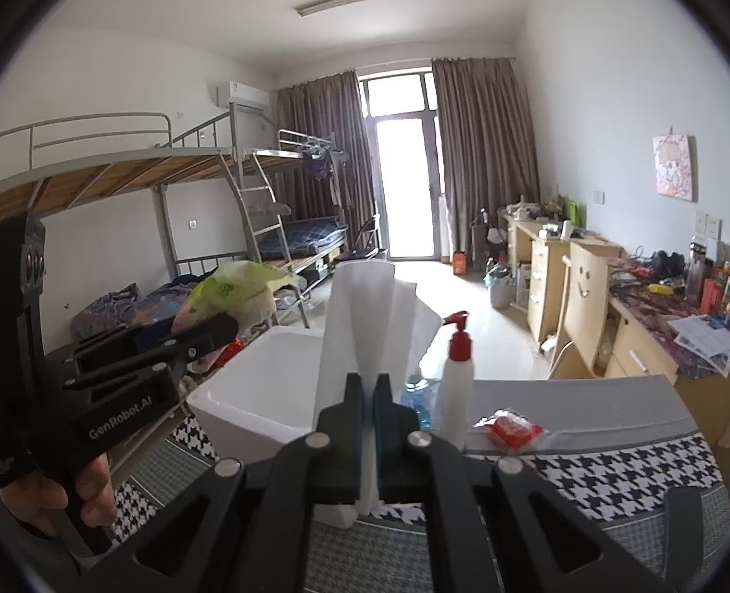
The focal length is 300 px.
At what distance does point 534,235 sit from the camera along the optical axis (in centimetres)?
167.0

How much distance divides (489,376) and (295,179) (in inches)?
136.69

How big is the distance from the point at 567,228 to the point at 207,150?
2216mm

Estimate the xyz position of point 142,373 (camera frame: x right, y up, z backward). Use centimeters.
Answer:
(-9.0, -3.0, -9.1)

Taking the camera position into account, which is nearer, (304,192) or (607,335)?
(607,335)

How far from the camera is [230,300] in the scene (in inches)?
6.05

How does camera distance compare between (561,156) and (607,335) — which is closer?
(607,335)

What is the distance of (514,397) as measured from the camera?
416 mm

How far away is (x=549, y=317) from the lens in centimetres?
157.1

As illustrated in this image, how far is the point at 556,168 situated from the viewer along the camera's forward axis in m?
2.26

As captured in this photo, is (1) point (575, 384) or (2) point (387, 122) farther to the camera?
(2) point (387, 122)

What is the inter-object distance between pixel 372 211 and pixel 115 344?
3.69 m

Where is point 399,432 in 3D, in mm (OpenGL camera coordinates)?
(10, -41, -83)

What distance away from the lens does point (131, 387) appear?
0.08m

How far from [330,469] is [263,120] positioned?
4.30 meters

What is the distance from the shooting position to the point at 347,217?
12.162ft

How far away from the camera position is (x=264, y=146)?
3.46 m

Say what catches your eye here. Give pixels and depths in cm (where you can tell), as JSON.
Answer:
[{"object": "red packet", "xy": [513, 428], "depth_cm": 33.1}, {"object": "foam box", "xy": [265, 388], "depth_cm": 33.9}, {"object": "houndstooth-covered table", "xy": [607, 464]}, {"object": "folded white tissue", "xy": [366, 325], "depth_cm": 11.9}, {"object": "blue-capped bottle", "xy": [417, 397]}]
